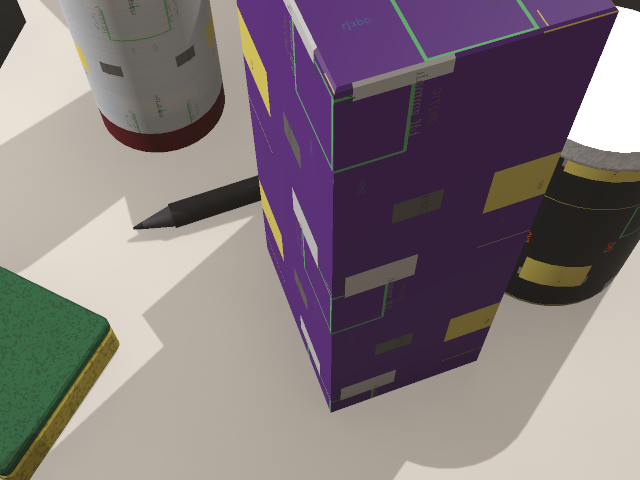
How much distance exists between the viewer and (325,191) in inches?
8.24

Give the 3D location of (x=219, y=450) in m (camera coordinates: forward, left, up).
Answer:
(0.334, 0.040, -0.084)

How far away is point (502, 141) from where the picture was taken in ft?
0.69

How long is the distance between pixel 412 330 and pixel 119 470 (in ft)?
0.43

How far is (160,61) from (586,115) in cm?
17.7

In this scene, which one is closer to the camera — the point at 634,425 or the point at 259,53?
the point at 259,53

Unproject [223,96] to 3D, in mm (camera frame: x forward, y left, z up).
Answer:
(418, 48, 71)

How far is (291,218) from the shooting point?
279 mm

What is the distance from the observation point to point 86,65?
369 mm

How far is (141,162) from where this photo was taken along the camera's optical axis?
1.329ft

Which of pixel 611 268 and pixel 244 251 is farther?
pixel 244 251

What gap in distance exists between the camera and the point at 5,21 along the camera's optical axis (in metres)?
0.43

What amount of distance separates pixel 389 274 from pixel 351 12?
0.09m

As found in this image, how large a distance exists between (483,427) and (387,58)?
20.7cm

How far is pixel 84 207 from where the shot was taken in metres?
0.39

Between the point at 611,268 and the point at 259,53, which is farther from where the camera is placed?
the point at 611,268

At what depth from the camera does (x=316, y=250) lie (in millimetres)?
250

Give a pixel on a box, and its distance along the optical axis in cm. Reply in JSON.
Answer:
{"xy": [407, 166], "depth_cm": 20.3}
